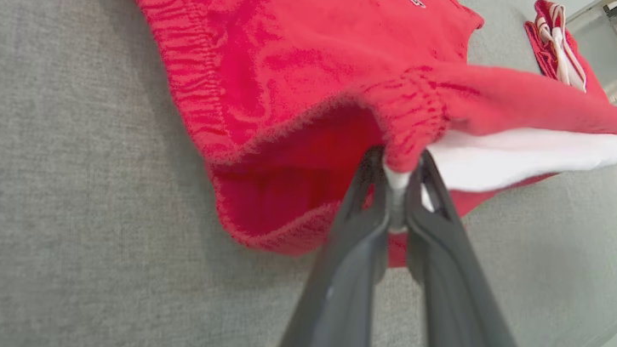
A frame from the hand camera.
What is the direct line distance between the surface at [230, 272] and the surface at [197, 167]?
I'd say 42 millimeters.
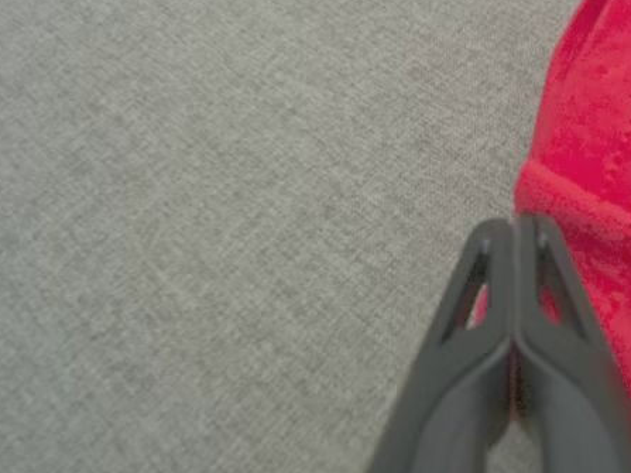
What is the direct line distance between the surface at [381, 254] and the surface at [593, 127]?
I'd say 62 millimeters.
